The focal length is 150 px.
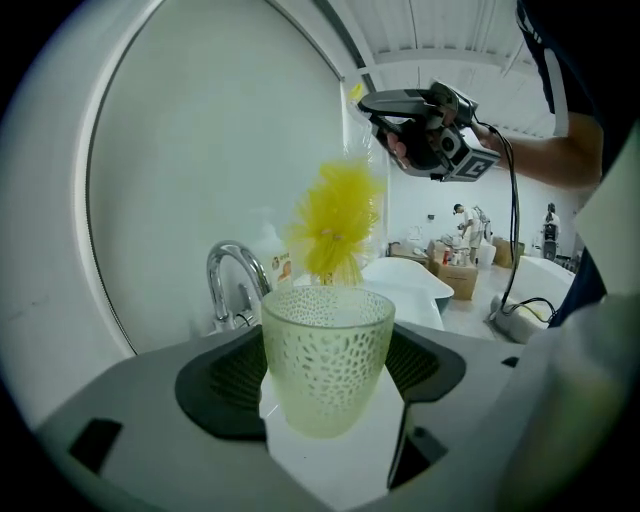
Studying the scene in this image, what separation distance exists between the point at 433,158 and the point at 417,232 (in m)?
4.44

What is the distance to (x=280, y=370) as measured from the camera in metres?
0.09

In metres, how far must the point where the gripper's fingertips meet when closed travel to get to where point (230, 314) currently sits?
0.25

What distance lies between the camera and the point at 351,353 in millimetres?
77

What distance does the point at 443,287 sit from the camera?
2.847 feet

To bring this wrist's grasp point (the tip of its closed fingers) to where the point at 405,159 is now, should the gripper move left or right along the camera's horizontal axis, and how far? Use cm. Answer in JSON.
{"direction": "right", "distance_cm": 10.0}

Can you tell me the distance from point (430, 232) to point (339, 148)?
376.6 cm

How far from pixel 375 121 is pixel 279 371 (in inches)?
11.00

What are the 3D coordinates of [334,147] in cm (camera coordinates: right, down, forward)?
(11.2, -86.4, 109.3)

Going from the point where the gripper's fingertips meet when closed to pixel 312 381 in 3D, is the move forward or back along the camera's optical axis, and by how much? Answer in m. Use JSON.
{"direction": "back", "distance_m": 0.032}

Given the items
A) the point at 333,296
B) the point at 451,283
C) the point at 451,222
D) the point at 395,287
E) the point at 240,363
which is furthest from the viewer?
the point at 451,222

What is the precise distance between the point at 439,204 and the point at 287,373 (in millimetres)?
4890

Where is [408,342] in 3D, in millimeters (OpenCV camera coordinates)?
(56, 58, 81)

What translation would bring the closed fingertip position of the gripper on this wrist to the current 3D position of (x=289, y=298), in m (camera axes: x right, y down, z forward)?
(-0.034, -0.016, 0.009)

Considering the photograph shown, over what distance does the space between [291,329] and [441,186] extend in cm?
505.4

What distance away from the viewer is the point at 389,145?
0.16 m

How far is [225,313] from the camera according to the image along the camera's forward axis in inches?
9.87

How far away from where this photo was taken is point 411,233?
12.575 feet

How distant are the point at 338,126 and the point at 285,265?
4.752 feet

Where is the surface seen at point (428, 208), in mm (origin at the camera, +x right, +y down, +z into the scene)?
(2974, -1222, 3586)

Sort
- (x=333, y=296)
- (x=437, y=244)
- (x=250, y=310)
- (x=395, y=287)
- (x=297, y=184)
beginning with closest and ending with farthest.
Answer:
1. (x=333, y=296)
2. (x=250, y=310)
3. (x=395, y=287)
4. (x=297, y=184)
5. (x=437, y=244)

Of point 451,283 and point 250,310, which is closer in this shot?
point 250,310

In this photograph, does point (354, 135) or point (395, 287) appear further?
point (354, 135)

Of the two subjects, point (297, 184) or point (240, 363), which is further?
point (297, 184)

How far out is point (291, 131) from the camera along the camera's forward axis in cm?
64.9

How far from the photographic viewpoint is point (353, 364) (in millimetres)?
78

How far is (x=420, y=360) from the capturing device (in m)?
0.07
